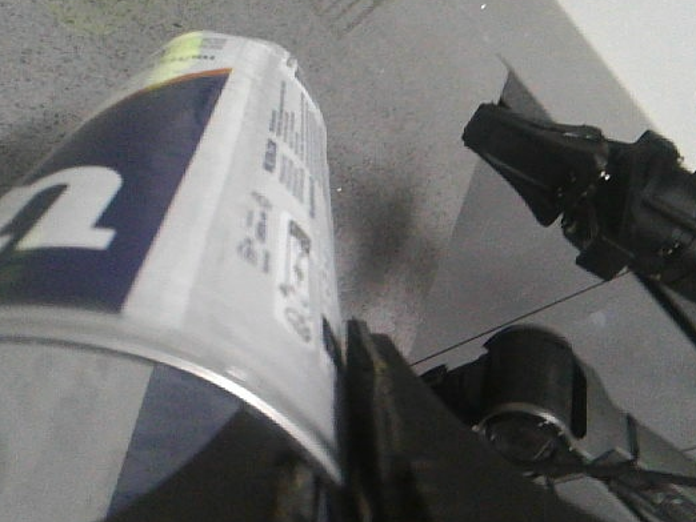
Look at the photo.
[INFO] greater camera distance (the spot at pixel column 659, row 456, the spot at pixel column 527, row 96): spot at pixel column 527, row 96
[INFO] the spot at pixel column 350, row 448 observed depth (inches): 3.6
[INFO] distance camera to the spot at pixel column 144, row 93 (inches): 5.1
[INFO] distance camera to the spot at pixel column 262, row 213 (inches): 4.1
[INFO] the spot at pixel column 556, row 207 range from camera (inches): 14.6
